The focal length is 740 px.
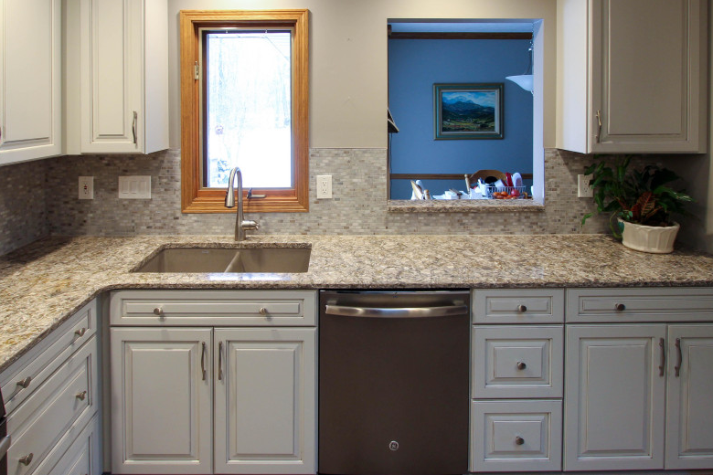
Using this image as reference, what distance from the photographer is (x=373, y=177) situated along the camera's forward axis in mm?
3320

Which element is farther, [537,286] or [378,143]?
[378,143]

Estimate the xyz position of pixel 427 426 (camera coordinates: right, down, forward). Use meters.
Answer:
(0.25, 0.68, 2.67)

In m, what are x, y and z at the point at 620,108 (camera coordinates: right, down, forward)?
(1.06, -0.52, 2.96)

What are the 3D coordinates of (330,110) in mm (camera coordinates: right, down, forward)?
(-115, -561, 3301)

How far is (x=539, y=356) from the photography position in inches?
104

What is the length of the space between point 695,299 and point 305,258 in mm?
1535

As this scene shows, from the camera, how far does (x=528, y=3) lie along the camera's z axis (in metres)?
3.26

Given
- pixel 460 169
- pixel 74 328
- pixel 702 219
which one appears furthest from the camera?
pixel 460 169

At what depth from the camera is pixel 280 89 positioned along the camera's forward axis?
11.0ft

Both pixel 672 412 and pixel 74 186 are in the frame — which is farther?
pixel 74 186

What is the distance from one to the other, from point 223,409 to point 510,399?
3.36 ft

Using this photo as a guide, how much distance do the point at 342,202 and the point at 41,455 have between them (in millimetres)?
1682

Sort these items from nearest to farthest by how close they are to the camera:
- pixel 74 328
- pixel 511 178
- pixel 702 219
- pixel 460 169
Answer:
1. pixel 74 328
2. pixel 702 219
3. pixel 511 178
4. pixel 460 169

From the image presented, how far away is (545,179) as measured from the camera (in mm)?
3327

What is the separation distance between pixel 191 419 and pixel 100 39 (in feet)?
4.93

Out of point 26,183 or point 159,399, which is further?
point 26,183

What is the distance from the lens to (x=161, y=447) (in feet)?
8.72

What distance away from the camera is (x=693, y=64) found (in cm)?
296

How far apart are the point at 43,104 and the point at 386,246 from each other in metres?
1.43

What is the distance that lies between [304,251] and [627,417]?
144cm

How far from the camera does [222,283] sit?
8.42ft

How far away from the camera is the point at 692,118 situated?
2966 mm
